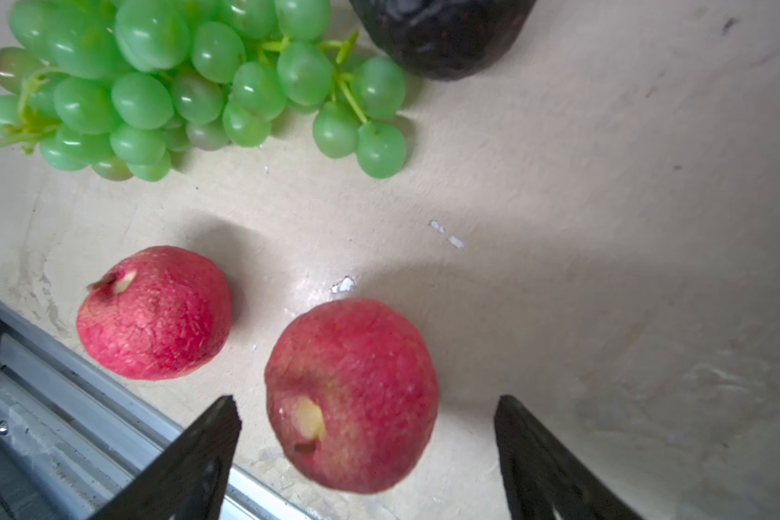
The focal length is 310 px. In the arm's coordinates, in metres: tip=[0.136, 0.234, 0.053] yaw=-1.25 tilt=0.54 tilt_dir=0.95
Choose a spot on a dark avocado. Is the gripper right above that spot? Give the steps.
Dark avocado: pixel (444, 16)
Where the gripper would land: (363, 418)
Offset right in the image ~ 0.024 m
Offset up in the image ~ 0.104 m
Image right, in the arm's axes = (cos(yaw), sin(yaw)) = (cos(-1.25), sin(-1.25)) = (0.315, -0.949)
Image up, in the arm's axes = (-sin(yaw), cos(yaw)) = (0.949, 0.315)
Move = offset right * image right + offset up * image up = 0.024 * (0.315, -0.949) + 0.104 * (0.949, 0.315) = (0.106, 0.010) m
Goal = tip + move = (0.136, 0.234) + (0.106, 0.010) = (0.242, 0.244) m
Distance to move = sqrt(0.106**2 + 0.010**2) = 0.106 m
Lined up (within 0.02 m)? 0.106 >= 0.02, so no
